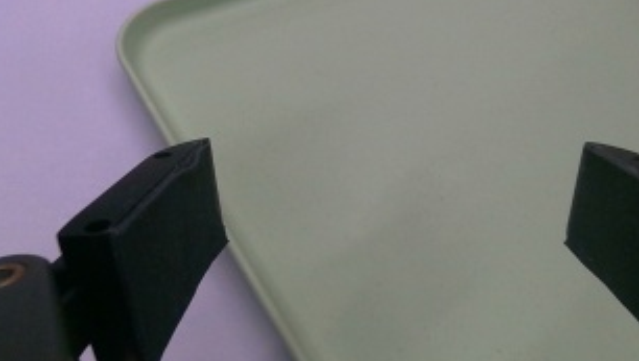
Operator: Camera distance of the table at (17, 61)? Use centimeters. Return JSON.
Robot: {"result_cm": 22.5}
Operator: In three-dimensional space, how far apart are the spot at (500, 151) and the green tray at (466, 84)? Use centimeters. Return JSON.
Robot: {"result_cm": 4.3}
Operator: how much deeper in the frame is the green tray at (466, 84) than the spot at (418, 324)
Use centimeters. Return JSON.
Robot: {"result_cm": 6.7}
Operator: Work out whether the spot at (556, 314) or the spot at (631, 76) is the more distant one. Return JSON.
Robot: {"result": "spot at (631, 76)"}
